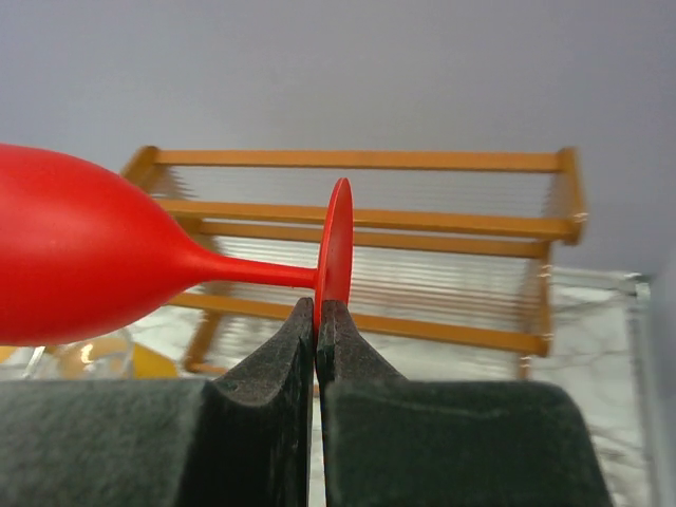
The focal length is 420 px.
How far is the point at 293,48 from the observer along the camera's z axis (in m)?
0.50

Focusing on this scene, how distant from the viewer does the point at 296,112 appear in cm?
57.9

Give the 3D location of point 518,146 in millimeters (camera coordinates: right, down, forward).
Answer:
(225, -138, 522)

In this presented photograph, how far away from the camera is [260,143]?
643 millimetres

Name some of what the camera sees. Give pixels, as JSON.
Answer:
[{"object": "red glass", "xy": [85, 259]}]

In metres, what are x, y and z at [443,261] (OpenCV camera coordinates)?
(0.173, 0.010, 0.697)

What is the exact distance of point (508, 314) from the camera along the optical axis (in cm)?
61.8

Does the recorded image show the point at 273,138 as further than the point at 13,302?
Yes

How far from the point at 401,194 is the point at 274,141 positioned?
232mm

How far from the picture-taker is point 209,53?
1.781 ft

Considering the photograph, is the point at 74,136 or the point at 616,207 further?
the point at 74,136

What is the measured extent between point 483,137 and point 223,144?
39.8 centimetres

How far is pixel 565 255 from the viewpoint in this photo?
2.122 ft

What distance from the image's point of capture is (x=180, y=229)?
15.6 cm

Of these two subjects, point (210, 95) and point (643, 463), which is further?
point (210, 95)

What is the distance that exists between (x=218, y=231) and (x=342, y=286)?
1.605 ft

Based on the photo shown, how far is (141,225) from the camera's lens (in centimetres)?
14.5

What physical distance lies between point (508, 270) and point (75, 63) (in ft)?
2.43
